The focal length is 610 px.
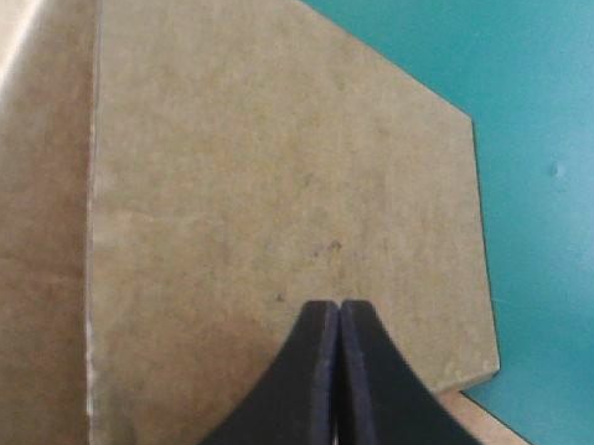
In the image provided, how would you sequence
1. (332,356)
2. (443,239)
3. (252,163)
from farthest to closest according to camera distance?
(443,239) > (252,163) > (332,356)

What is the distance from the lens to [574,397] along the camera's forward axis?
0.711 feet

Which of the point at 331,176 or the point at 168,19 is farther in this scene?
the point at 331,176

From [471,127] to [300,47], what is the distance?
12.3cm

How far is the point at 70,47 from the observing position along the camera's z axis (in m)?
0.104

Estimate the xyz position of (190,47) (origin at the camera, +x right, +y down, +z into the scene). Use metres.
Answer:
(-0.020, -0.033, 0.115)

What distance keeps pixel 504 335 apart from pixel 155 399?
0.167 m

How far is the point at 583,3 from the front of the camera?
226 millimetres

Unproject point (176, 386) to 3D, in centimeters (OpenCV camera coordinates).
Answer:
(-2.0, 2.7, 10.5)

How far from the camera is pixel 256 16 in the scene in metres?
0.133

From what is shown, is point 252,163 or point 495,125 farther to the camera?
point 495,125

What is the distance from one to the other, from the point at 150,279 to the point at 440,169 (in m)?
0.134

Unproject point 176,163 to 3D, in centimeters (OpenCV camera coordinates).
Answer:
(-2.1, -1.1, 11.0)

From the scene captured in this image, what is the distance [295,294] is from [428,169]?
3.48 inches

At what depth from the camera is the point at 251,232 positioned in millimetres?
123

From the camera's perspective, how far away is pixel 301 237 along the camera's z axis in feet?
0.450

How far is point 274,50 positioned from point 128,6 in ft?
0.130

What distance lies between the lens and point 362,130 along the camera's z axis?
166 mm

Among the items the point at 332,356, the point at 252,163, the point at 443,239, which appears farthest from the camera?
the point at 443,239

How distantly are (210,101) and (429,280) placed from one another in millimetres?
102

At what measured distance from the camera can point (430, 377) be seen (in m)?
0.182

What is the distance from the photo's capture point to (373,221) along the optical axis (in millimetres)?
165

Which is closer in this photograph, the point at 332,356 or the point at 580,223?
the point at 332,356
